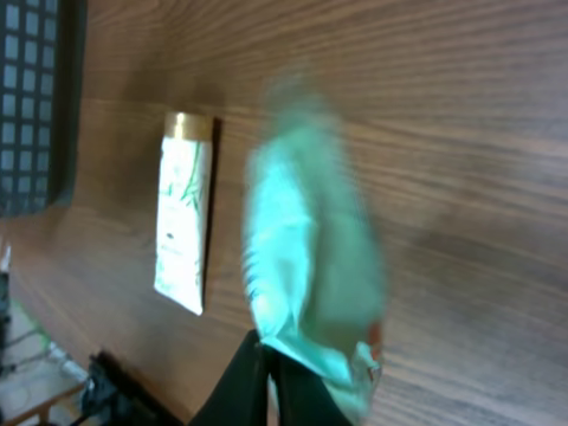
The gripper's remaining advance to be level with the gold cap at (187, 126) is 0.290 metres.
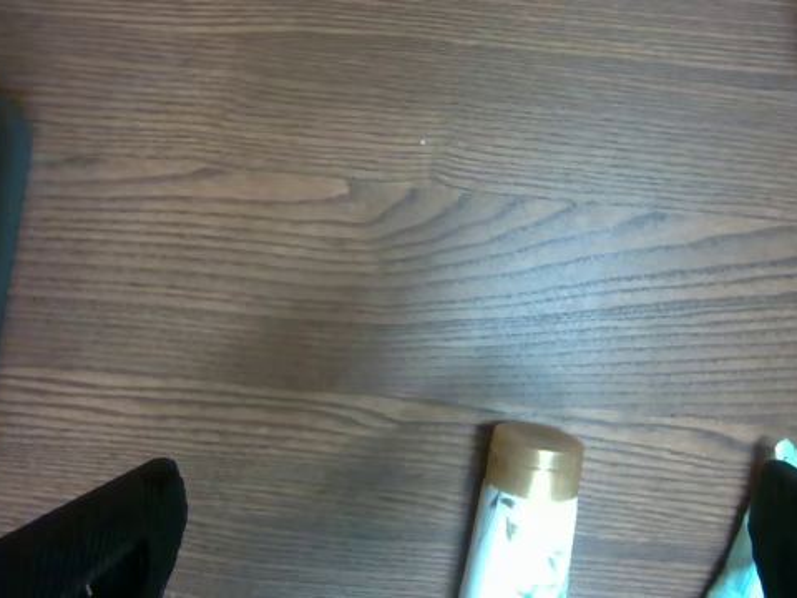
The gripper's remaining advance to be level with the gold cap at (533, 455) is 0.130 metres.
